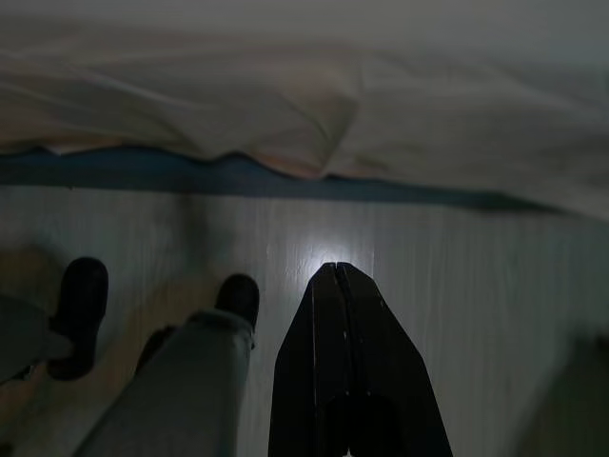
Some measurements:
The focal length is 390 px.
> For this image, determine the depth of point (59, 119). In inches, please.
12.0
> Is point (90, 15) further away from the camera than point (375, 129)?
no
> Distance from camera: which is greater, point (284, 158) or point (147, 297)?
point (147, 297)
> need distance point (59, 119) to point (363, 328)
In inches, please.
12.6
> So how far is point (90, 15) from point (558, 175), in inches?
16.4
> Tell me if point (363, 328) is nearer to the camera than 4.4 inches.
yes
